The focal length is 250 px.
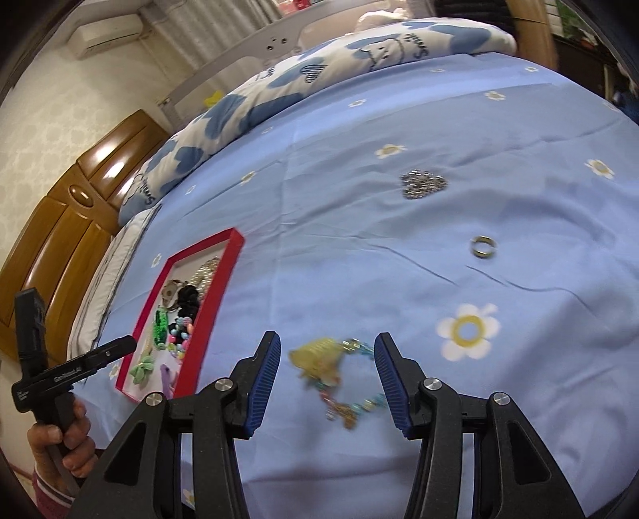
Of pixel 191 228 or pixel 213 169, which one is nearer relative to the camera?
pixel 191 228

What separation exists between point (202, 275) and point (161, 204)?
0.748 m

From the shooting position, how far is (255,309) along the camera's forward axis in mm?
269

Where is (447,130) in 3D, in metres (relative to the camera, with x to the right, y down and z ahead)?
(0.197, -0.231, 0.312)

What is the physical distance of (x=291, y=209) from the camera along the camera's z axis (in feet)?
1.166

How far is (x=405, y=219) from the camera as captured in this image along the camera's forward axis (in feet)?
0.812

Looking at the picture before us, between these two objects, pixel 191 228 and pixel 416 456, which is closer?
pixel 416 456

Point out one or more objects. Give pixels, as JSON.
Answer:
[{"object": "turquoise-and-gold bead bracelet", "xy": [334, 373]}, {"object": "small gold ring", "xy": [483, 246]}]

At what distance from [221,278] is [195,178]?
0.691 meters

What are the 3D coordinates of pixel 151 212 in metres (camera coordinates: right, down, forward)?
(-0.711, -0.254, 0.805)

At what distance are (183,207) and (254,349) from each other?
2.035 ft

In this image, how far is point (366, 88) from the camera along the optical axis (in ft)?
1.900

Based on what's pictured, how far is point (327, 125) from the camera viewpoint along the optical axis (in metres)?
0.498

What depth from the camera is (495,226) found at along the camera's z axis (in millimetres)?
190

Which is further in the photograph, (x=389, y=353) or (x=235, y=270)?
(x=235, y=270)

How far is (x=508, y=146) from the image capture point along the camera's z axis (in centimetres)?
23.7

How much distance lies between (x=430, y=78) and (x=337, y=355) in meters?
0.735

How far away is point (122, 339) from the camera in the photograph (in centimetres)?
17.8
